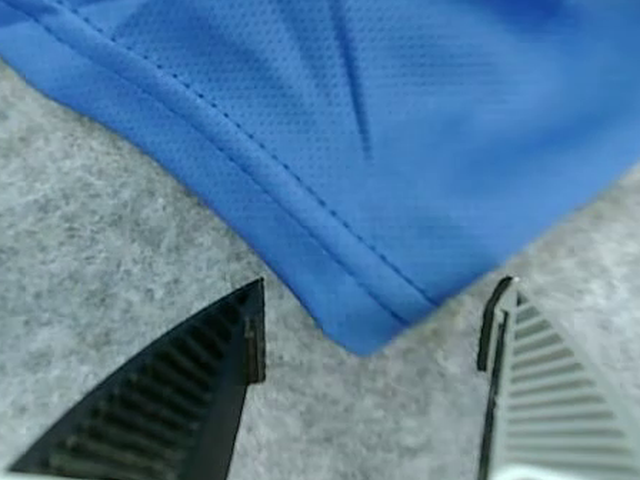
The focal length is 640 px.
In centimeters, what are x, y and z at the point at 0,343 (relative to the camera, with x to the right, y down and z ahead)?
(-6.7, 2.2, 13.6)

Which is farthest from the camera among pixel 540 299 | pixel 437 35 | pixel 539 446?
pixel 540 299

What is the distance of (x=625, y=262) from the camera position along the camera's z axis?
138mm

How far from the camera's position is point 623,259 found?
0.137 metres

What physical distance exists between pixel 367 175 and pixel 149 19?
0.162 ft

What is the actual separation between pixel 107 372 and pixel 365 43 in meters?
0.086

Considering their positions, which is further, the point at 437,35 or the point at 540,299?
the point at 540,299

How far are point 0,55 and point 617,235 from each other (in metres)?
0.128

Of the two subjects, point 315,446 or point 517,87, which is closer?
point 517,87

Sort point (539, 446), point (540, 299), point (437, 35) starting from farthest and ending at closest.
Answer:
point (540, 299), point (437, 35), point (539, 446)

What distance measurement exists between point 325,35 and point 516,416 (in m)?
0.071

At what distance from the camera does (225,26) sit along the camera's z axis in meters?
0.113

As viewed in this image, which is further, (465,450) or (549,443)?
(465,450)

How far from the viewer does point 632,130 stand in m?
0.123

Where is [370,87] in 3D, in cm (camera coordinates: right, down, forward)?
(0.9, -2.8, 11.9)

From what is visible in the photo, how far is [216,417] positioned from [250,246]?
39 mm

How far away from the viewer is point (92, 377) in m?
0.139

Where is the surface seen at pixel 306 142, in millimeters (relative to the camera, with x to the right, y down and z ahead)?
(-3, -18, 120)

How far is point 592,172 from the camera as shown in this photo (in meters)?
0.124

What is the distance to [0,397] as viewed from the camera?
0.139 metres

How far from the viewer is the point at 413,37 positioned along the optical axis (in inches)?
4.62

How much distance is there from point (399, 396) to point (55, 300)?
0.249 ft

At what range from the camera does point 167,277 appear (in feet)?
0.441
